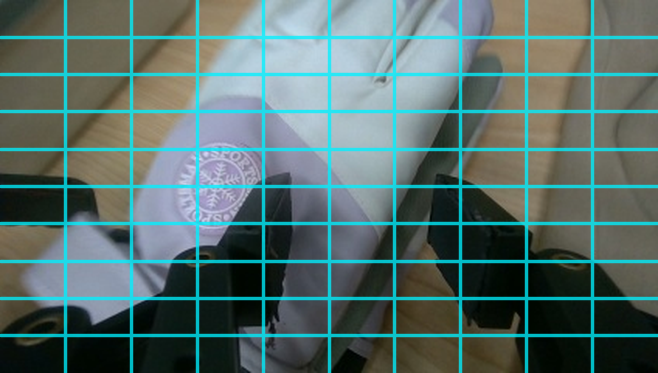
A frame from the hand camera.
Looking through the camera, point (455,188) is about 9 cm away.
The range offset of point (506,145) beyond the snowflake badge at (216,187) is 6 cm.
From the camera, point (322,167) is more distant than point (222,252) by 3 cm.
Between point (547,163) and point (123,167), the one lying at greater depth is point (123,167).
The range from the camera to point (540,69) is 17 cm.
